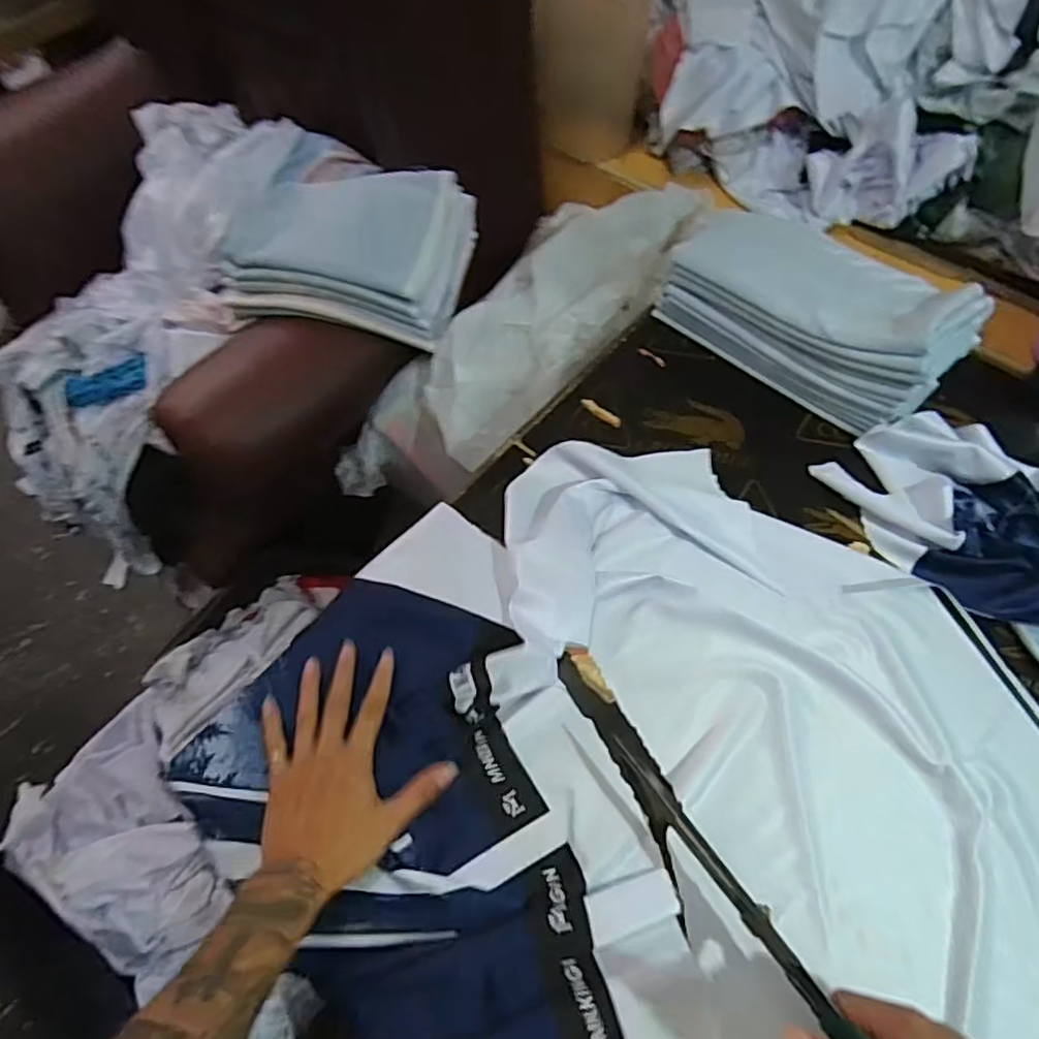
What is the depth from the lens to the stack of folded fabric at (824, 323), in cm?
69.5
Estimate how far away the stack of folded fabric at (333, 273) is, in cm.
84.1
